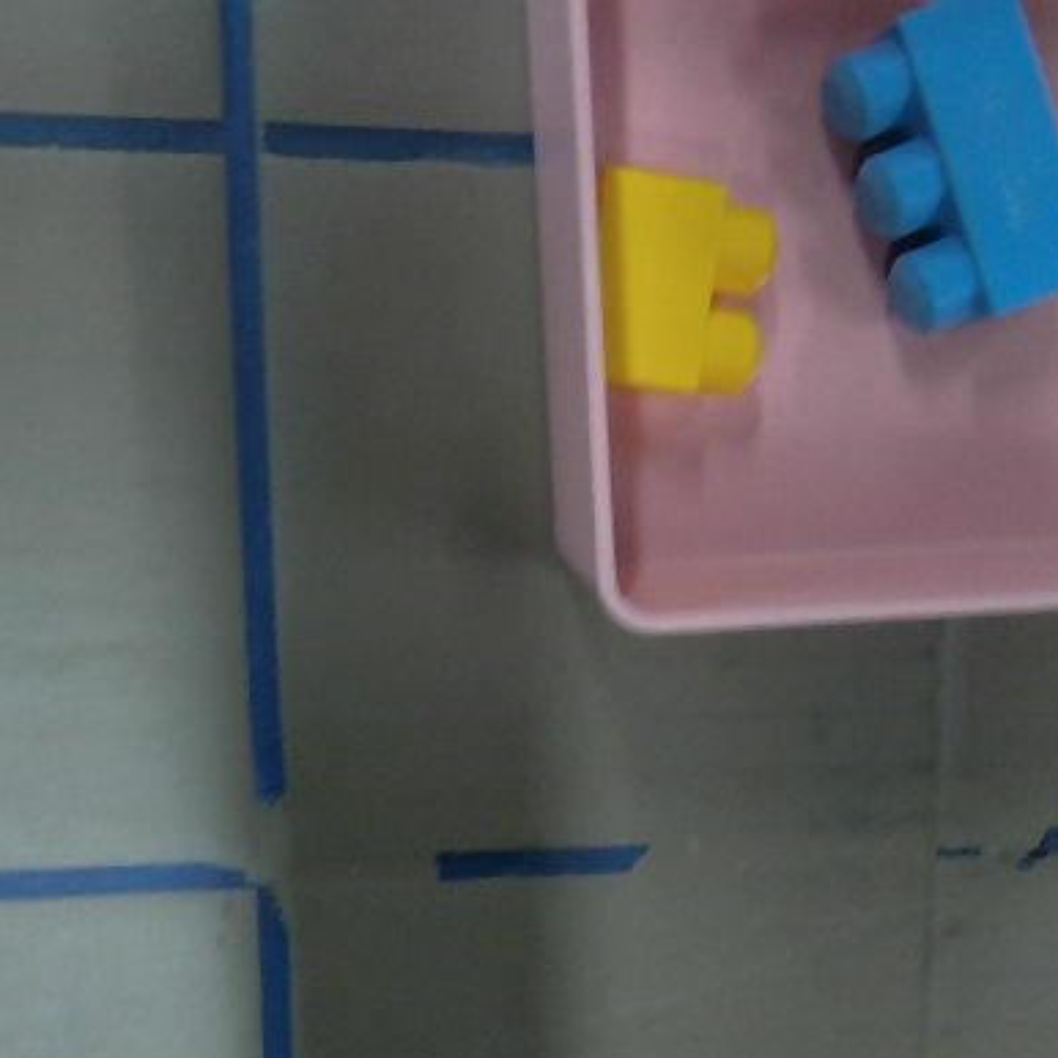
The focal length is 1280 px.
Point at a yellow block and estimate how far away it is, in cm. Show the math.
Position in the image: (678, 248)
Edge pixels: (689, 179), (689, 393)
Apparent span = 393 - 179 = 214 px
Real span ~ 6.3 cm
Depth = focal length * real span / apparent span = 1280 * 6.3 / 214 = 37.7 cm
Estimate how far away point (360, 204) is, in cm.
39.8
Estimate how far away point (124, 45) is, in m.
0.380
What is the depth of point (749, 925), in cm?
46.3
